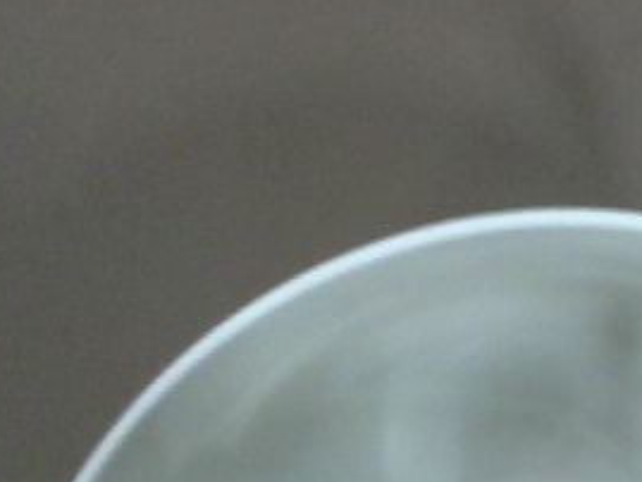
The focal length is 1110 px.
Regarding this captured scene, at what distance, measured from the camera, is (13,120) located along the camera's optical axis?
0.551 ft

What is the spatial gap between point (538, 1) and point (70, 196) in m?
0.07

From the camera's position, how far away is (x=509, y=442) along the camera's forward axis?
0.526 ft

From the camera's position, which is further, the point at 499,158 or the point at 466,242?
the point at 499,158

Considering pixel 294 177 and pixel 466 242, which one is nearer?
pixel 466 242

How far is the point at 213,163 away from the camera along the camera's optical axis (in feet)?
0.54

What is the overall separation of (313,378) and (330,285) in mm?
23

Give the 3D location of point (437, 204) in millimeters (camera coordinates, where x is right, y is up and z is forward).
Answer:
(17, 5, 162)

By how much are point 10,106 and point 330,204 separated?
0.159ft

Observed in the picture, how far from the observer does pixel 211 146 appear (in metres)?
0.17

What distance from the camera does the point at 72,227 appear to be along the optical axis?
0.551 ft

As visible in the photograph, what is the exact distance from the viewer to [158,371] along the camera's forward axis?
0.551 ft

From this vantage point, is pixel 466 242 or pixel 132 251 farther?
pixel 132 251

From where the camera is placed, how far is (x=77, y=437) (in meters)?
0.17

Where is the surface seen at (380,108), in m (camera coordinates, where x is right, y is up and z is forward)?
(0.009, 0.019, 0.162)

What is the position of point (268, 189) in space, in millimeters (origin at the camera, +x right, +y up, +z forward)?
(-8, 8, 165)

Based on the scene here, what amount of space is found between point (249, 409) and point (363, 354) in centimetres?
1.7

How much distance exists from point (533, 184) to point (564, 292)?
0.02 m

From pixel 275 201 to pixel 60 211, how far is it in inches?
1.23

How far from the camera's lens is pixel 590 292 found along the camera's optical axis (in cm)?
15.0

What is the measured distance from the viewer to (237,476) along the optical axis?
0.16 meters
